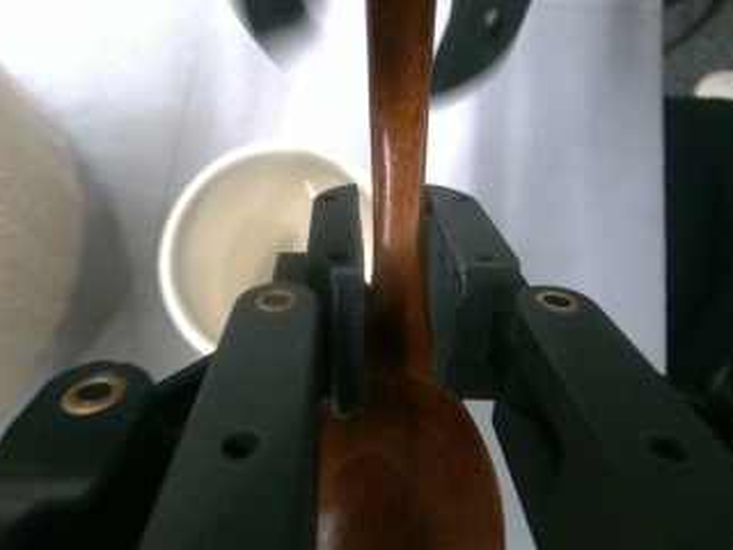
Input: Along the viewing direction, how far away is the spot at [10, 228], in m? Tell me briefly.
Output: From where the picture was taken, the spot at [10, 228] is about 0.147 m away.
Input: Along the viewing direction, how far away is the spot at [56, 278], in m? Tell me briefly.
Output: From where the picture was taken, the spot at [56, 278] is about 0.172 m away.
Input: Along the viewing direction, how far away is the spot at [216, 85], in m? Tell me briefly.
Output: From where the picture was taken, the spot at [216, 85] is about 0.221 m away.
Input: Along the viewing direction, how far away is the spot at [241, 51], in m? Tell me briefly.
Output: From where the picture was taken, the spot at [241, 51] is about 0.224 m away.
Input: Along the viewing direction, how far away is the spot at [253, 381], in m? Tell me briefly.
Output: From where the picture was taken, the spot at [253, 381] is about 0.064 m away.
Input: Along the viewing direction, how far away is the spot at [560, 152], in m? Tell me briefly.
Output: From where the picture was taken, the spot at [560, 152] is about 0.202 m away.
